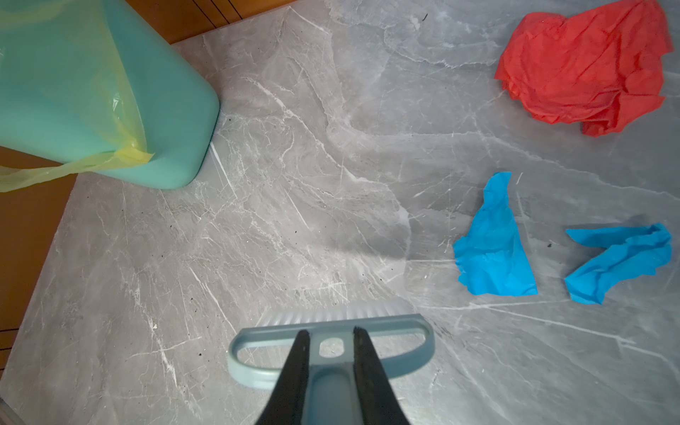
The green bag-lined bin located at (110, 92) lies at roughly 254mm from the camera.
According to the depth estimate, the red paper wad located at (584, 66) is 206mm from the camera.
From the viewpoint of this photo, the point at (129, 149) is 282mm away.
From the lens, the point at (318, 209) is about 286mm away.
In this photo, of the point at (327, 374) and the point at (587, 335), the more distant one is the point at (587, 335).
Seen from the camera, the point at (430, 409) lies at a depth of 198mm.
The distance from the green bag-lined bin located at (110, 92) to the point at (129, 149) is 58mm.
